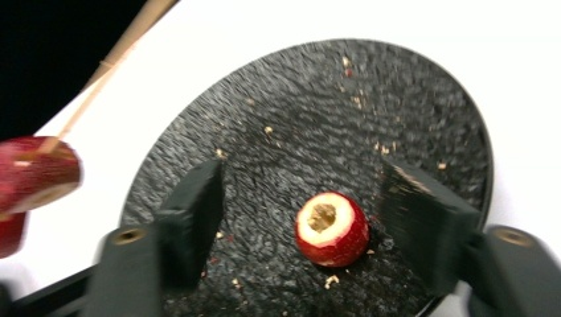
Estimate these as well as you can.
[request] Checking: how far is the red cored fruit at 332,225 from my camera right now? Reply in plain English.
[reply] Seen from the camera, the red cored fruit at 332,225 lies at a depth of 11.4 cm.
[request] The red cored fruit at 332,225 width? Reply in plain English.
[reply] The true width of the red cored fruit at 332,225 is 3.0 cm.
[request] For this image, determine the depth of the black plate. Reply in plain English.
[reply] The black plate has a depth from the camera of 18.7 cm.
